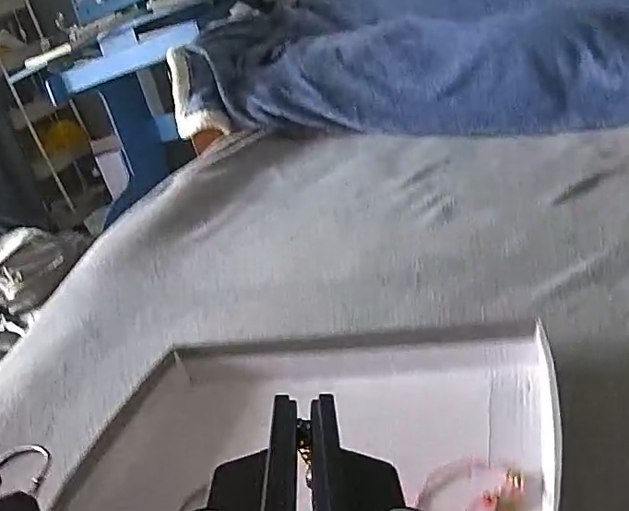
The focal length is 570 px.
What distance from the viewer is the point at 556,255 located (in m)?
0.480

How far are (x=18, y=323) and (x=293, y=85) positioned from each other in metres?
1.025

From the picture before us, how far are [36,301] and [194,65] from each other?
2.923ft

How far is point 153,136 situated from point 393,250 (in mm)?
1638

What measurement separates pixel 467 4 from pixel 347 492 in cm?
110.0

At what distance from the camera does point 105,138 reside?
1991 millimetres

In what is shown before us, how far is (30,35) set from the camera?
199.6 cm

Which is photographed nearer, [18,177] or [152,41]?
[152,41]

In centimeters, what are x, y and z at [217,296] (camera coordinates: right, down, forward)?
(-10.3, 4.3, 59.4)

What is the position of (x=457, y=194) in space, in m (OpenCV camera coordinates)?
(0.169, -0.073, 0.656)

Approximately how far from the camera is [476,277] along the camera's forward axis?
492 mm

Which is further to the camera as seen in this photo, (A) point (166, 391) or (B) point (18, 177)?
(B) point (18, 177)

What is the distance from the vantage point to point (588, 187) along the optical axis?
579mm

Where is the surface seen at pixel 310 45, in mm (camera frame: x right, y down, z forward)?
(-6, -408, 1054)

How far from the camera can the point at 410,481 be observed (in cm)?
30.7

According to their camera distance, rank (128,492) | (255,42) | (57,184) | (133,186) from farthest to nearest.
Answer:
1. (57,184)
2. (133,186)
3. (255,42)
4. (128,492)

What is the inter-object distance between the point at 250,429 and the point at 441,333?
150 mm

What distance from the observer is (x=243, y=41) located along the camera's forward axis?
1.150m

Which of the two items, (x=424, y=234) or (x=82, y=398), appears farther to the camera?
(x=424, y=234)

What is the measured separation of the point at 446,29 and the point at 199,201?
0.530 meters

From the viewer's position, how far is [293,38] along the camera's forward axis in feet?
3.860

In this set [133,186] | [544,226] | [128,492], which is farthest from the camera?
[133,186]

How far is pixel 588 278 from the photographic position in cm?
43.7
